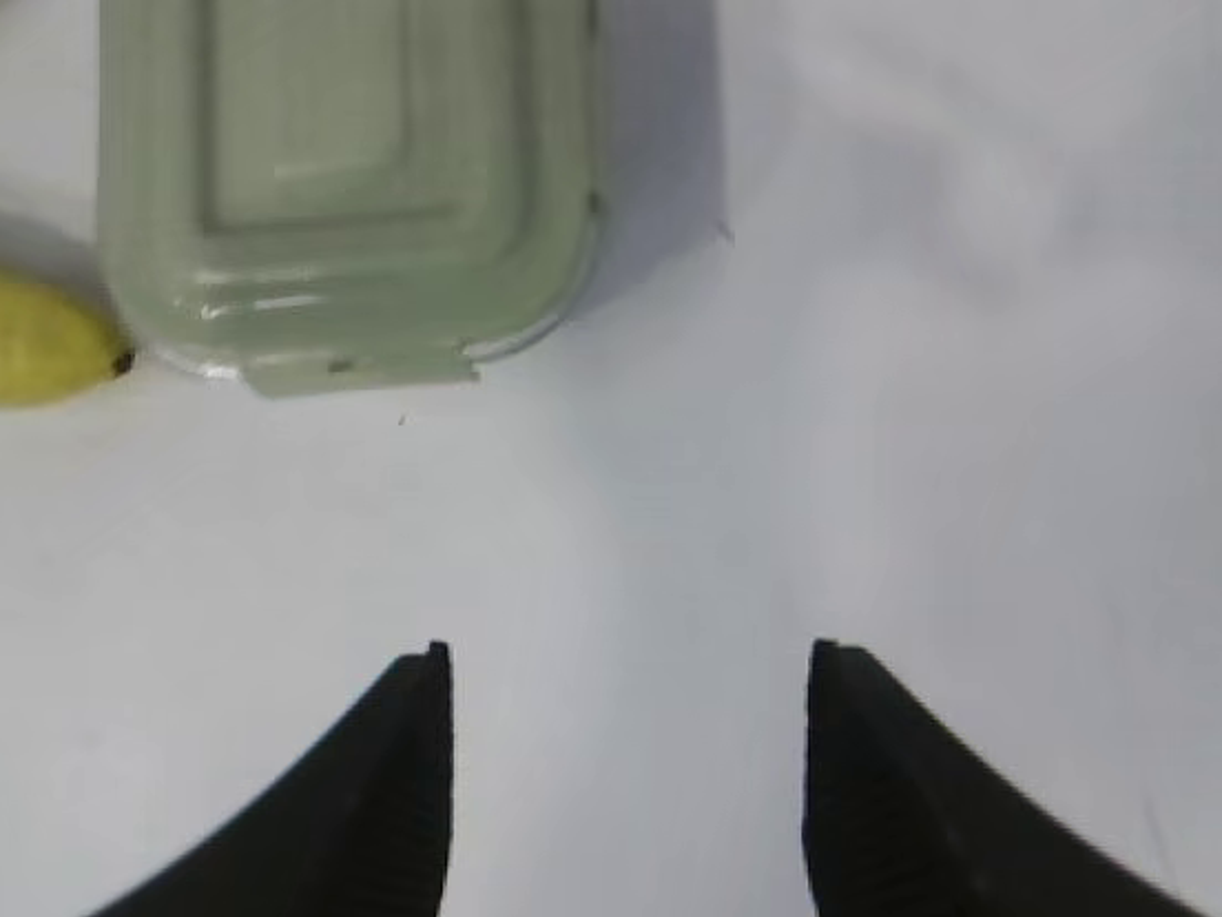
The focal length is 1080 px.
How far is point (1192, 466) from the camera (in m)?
0.27
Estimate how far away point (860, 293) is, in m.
0.28
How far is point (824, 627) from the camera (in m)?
0.27
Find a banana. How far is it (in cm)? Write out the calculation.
Pixel: (5, 342)
Opposite edges: (26, 280), (26, 406)
Size in the image = 406 - 280 = 126 px
Actual size ~ 3.0 cm
Depth = focal length * actual size / size in the image = 1080 * 3.0 / 126 = 25.7 cm
